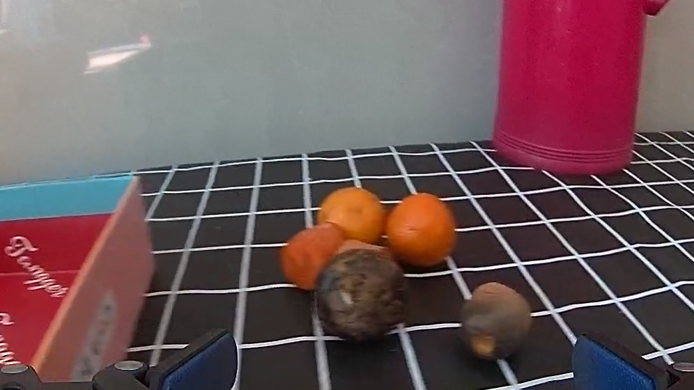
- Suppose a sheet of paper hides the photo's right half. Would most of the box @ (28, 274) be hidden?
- no
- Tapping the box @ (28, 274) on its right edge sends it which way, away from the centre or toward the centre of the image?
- away from the centre
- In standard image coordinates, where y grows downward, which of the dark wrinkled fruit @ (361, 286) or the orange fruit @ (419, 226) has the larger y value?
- the dark wrinkled fruit
